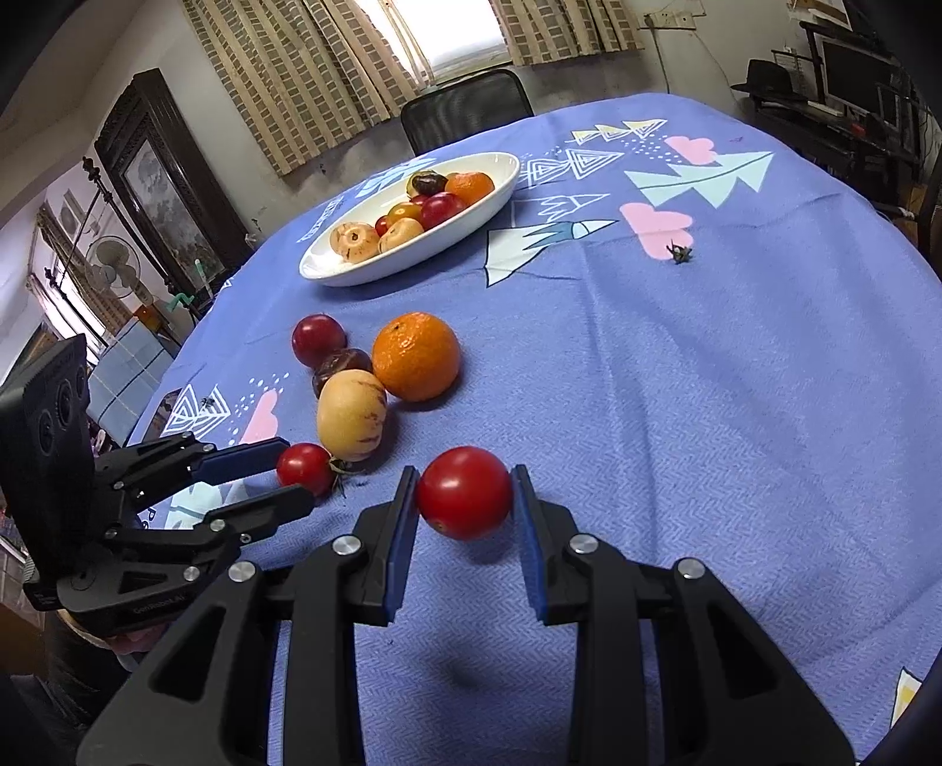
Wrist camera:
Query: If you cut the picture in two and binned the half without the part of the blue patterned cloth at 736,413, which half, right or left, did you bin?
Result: Left
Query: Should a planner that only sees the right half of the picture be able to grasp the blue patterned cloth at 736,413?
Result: Yes
